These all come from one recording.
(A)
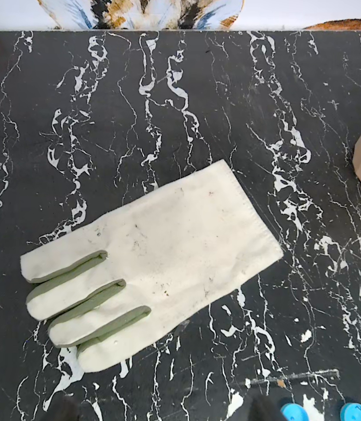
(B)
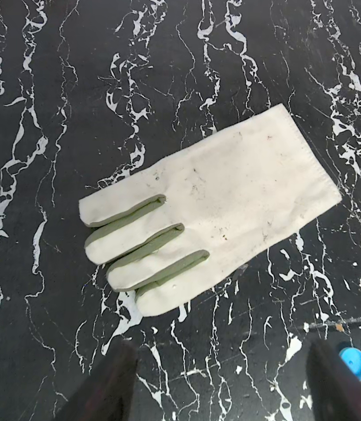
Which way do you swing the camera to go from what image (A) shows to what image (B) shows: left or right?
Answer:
left
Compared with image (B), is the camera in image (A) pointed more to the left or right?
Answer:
right
